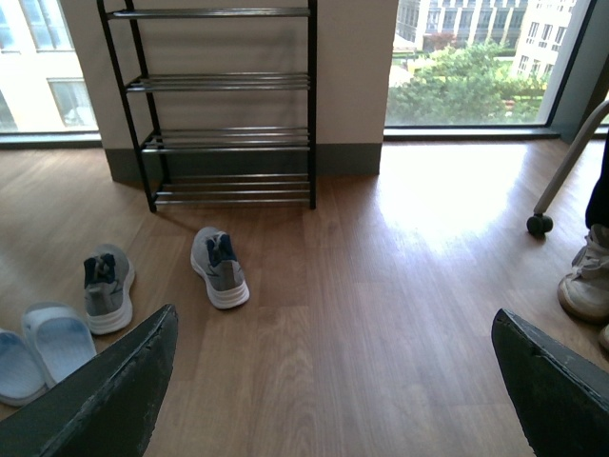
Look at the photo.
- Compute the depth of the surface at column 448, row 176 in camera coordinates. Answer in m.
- 1.342 m
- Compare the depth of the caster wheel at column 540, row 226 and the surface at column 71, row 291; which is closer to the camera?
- the surface at column 71, row 291
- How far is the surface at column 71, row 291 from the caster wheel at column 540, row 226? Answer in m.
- 1.186 m
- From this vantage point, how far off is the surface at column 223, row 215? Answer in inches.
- 43.4 in
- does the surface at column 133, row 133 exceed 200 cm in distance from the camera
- no
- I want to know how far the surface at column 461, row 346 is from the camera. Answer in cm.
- 72.5 cm
